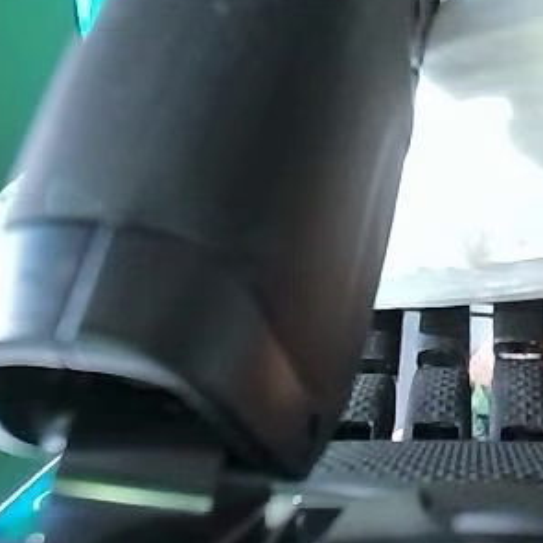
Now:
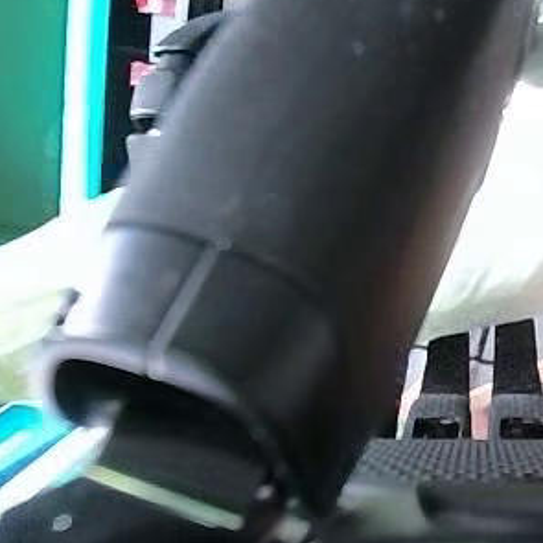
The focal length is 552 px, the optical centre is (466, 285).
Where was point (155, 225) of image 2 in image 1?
moved
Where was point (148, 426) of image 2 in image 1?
on the gripper
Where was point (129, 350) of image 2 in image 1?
moved
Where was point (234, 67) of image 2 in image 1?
moved
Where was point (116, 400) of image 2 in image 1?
on the gripper
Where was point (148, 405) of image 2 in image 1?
on the gripper
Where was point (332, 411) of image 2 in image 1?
on the gripper
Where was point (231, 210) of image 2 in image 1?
moved
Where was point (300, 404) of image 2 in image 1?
on the gripper
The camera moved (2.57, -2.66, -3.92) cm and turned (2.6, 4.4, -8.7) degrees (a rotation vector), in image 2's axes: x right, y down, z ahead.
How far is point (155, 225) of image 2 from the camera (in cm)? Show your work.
Match in image 1: it moved, so can't triangulate
Depth by eye ~ 5.4 cm
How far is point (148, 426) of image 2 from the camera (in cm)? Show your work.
Match in image 1: it moves with the camera, so can't triangulate
Depth by eye ~ 5.2 cm
